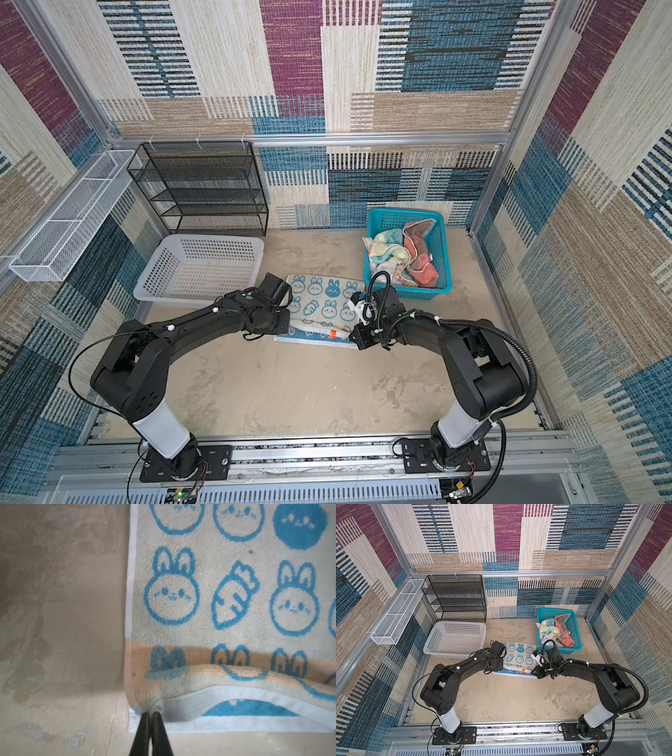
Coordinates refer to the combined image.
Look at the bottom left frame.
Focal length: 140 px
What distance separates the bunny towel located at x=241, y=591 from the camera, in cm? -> 14.0 cm
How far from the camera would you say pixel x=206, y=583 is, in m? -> 0.134 m
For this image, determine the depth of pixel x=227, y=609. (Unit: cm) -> 13.9 cm
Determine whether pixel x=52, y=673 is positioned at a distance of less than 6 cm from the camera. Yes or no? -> no
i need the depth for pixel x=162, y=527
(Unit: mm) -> 126 mm
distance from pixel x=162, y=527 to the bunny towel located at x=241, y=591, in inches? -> 3.6 in
